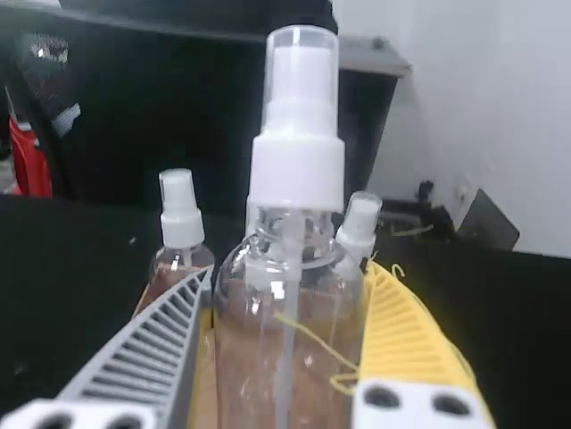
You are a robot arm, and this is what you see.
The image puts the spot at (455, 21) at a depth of 1430 mm.
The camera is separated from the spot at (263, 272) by 103 mm.
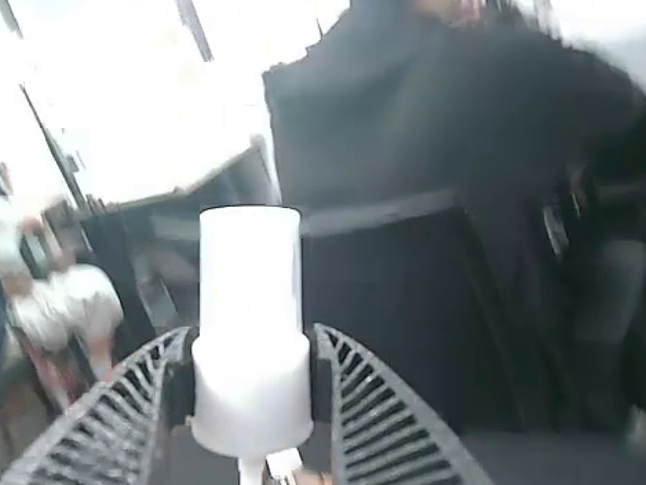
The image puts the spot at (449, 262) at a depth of 673 mm.
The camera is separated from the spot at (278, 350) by 125 mm.
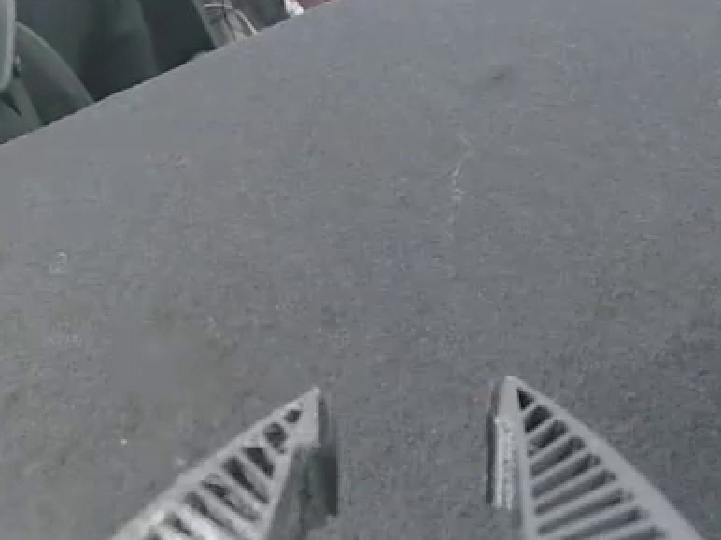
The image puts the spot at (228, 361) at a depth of 286 mm.
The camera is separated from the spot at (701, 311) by 247 mm.
